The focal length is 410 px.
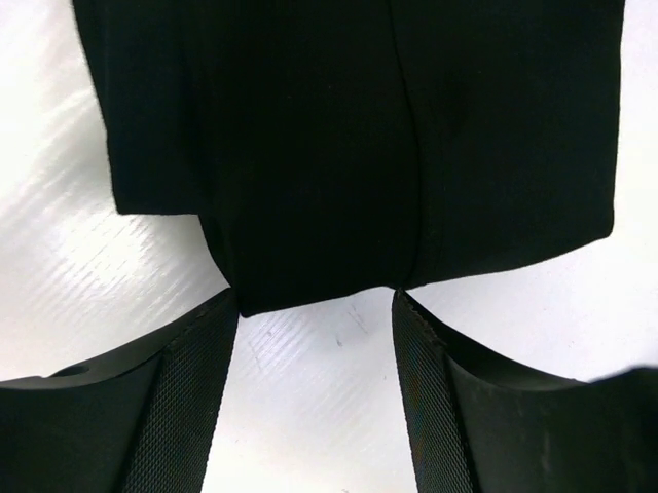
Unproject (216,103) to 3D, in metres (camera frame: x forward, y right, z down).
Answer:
(0.134, -0.037, -0.049)

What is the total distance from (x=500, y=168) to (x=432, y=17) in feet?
0.223

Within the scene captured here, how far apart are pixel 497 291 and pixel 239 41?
0.569ft

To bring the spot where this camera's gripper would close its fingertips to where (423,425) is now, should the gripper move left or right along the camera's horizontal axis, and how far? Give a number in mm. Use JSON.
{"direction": "right", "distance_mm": 29}

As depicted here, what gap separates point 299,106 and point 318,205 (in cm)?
3.6

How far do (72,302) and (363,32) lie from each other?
0.155 meters

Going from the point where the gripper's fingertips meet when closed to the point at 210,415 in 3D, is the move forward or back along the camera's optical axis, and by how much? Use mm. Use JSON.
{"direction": "back", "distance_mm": 36}

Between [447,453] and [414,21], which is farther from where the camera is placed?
[414,21]

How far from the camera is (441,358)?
8.4cm

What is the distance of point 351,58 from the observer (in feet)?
0.468

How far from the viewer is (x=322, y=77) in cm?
14.1

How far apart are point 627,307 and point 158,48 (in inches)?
11.27

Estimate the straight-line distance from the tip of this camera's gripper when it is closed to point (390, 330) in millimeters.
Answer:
74

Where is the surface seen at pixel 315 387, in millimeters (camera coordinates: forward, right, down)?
(208, -7, 71)

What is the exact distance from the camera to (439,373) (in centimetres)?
8.1

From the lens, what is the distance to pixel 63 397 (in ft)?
0.171

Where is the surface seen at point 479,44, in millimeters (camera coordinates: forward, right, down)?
(154, 58, -79)

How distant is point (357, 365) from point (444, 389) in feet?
0.446

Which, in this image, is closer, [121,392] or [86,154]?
[121,392]

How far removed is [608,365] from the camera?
0.857ft

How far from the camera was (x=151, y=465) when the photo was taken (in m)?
0.077

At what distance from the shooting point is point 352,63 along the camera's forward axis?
0.470ft

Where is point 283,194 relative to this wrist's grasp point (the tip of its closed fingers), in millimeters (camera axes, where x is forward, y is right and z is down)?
(-2, -11, -37)

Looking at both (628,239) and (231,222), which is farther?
(628,239)

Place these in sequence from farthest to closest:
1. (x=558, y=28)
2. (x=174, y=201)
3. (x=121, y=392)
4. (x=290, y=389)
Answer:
1. (x=290, y=389)
2. (x=558, y=28)
3. (x=174, y=201)
4. (x=121, y=392)

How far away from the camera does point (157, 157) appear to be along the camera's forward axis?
0.134 metres

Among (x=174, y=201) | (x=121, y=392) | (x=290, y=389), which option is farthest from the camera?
(x=290, y=389)
